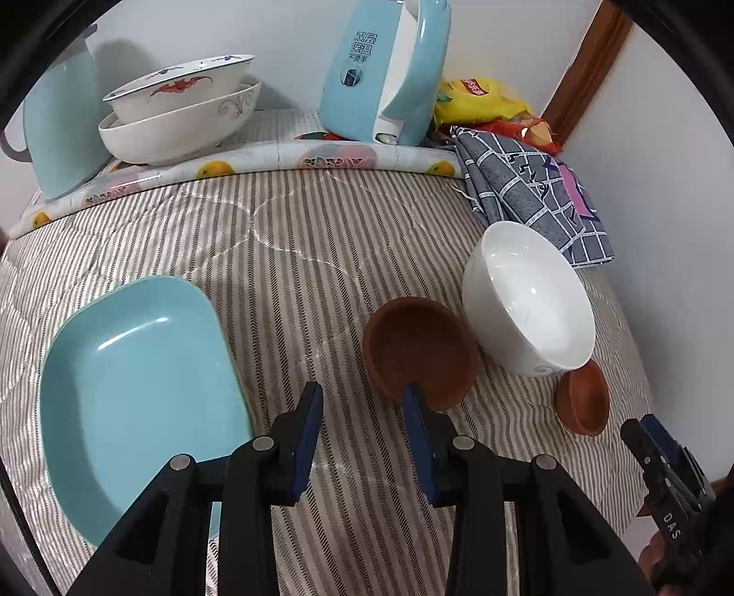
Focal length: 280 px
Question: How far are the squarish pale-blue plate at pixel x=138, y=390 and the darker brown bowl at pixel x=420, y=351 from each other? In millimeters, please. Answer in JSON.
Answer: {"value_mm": 182}

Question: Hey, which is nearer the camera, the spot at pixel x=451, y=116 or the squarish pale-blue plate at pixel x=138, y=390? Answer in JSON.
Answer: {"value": "squarish pale-blue plate at pixel x=138, y=390"}

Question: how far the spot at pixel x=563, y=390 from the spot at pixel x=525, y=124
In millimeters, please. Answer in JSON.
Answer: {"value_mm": 382}

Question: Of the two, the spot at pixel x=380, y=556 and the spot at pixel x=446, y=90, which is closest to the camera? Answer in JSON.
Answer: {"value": "spot at pixel x=380, y=556"}

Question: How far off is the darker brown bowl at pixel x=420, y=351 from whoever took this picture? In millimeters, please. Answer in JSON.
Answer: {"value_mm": 180}

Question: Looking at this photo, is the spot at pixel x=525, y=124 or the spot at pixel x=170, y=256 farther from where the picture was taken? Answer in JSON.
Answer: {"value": "spot at pixel x=525, y=124"}

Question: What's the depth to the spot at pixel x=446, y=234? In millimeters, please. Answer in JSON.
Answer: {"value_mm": 256}

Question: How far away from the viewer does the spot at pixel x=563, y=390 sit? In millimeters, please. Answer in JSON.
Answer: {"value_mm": 182}

